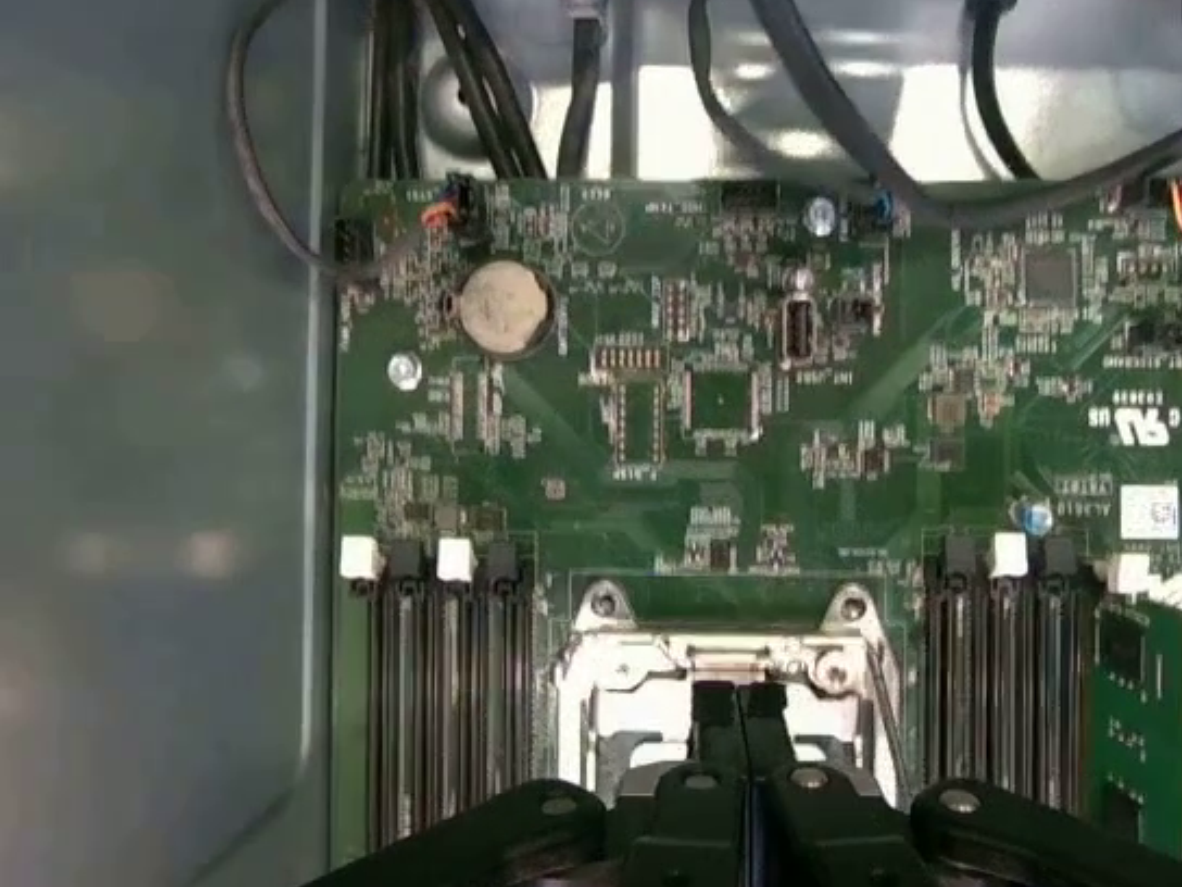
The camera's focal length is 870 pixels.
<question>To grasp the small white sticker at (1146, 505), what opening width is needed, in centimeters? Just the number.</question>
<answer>1.3</answer>
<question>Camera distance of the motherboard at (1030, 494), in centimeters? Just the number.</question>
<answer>19.2</answer>
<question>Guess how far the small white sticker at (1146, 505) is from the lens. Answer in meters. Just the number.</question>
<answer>0.192</answer>
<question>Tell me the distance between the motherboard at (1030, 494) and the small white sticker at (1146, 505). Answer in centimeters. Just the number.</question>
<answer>2.6</answer>
